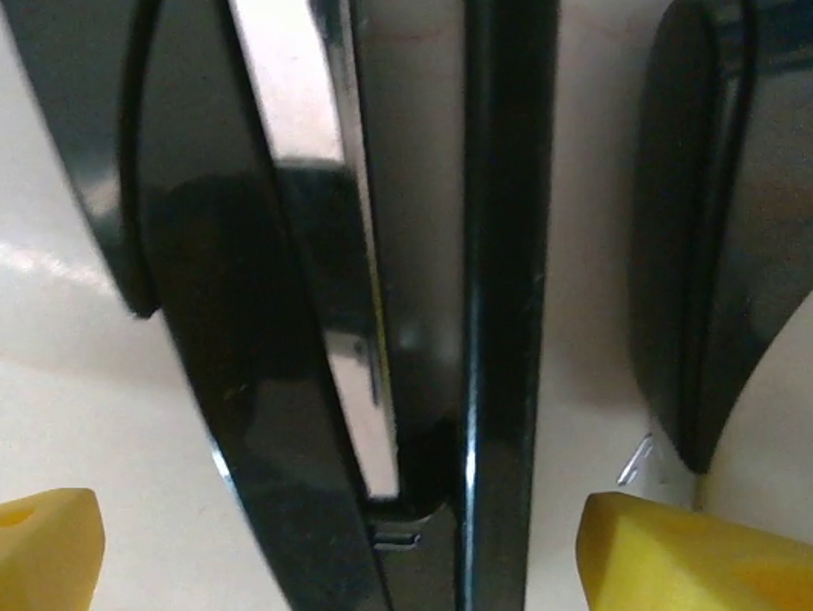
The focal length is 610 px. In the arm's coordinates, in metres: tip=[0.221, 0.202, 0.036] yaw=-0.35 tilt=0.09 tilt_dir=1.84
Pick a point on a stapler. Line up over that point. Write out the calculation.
Stapler: pixel (305, 319)
Going straight down, the gripper lands at: (340, 519)
Gap right in the image ~ -0.004 m
Gap up in the image ~ 0.038 m
Image right, in the arm's axes = (cos(yaw), sin(yaw)) = (cos(-0.35), sin(-0.35)) = (0.939, -0.343)
Image up, in the arm's axes = (-sin(yaw), cos(yaw)) = (0.343, 0.939)
Move = gap right * image right + gap up * image up = -0.004 * (0.939, -0.343) + 0.038 * (0.343, 0.939) = (0.009, 0.037) m
Target = tip + move = (0.221, 0.202) + (0.009, 0.037) = (0.230, 0.239) m
Length of the move = sqrt(0.009**2 + 0.037**2) = 0.038 m
Lined up before the move (within 0.02 m)? 0.038 >= 0.02, so no
